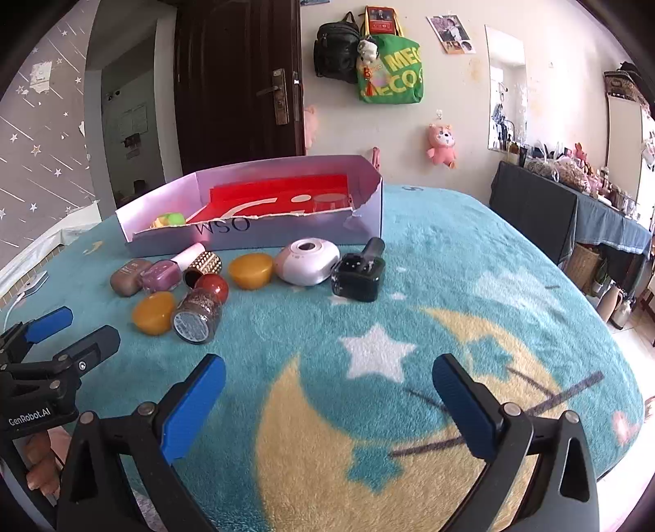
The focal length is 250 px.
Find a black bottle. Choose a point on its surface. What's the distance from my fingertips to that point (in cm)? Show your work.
Where the fingertips would meet: at (330, 353), depth ≈ 12.9 cm
Black bottle: at (360, 274), depth ≈ 16.4 cm
Ahead = object depth − fingertip depth = 16.4 − 12.9 = 3.5 cm
Right of the fingertips ≈ 2.0 cm
Down from the fingertips ≈ -4.3 cm
Distance = √(ahead² + right² + down²) = √(3.5² + 2.0² + (-4.3)²) = 5.9 cm
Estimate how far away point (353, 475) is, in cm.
7.9
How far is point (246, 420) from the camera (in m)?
0.101
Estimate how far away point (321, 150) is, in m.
1.197
